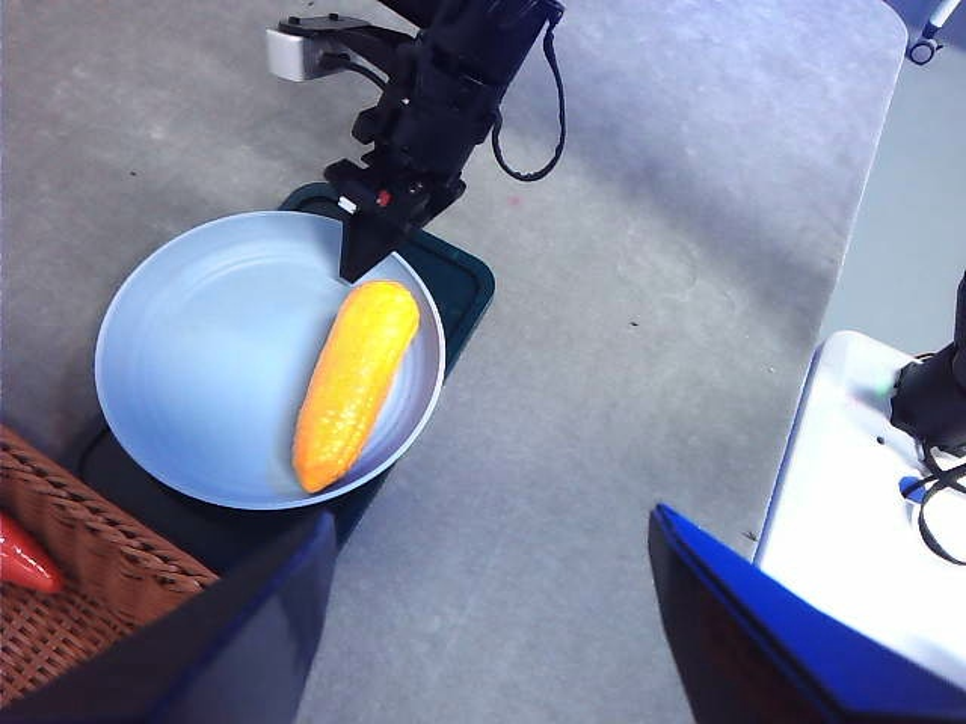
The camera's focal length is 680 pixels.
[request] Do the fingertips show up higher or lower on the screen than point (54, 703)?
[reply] higher
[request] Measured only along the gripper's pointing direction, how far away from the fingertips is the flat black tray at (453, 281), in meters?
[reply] 0.377 m
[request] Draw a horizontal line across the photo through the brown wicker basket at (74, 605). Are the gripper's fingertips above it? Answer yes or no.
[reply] yes
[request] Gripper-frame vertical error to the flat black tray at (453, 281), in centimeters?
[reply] down 4.6 cm
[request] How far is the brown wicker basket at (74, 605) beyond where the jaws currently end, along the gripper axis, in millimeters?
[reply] 184 mm
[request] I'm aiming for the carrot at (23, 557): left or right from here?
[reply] left
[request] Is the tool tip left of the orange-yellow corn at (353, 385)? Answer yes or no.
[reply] no
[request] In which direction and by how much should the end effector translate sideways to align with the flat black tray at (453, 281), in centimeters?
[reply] left 3.1 cm
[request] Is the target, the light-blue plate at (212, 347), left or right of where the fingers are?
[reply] left
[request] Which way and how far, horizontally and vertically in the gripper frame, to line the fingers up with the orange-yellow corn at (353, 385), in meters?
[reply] left 0.086 m / down 0.088 m
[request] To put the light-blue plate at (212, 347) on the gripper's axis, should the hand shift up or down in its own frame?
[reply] down
